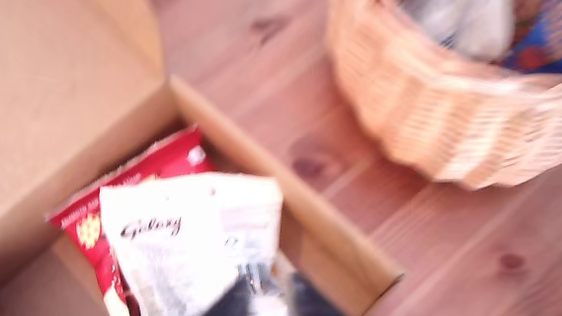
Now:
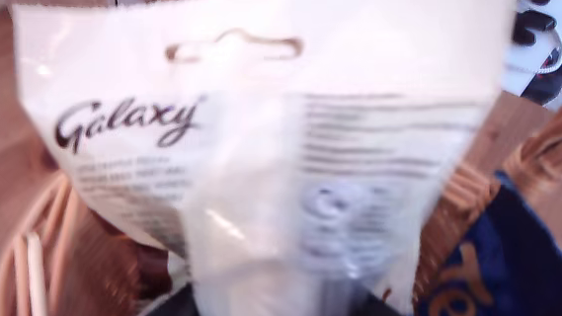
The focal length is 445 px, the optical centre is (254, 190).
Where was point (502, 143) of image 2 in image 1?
out of view
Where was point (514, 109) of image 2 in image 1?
out of view
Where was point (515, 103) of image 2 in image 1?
out of view
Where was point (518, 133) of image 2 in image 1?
out of view
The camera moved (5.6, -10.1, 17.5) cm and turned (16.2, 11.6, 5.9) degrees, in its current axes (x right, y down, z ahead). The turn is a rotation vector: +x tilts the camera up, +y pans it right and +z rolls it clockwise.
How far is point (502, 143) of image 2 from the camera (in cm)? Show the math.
In image 1: out of view, so can't triangulate
Estimated depth: about 35.6 cm
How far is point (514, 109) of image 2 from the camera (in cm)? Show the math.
In image 1: out of view, so can't triangulate
Estimated depth: about 38.4 cm
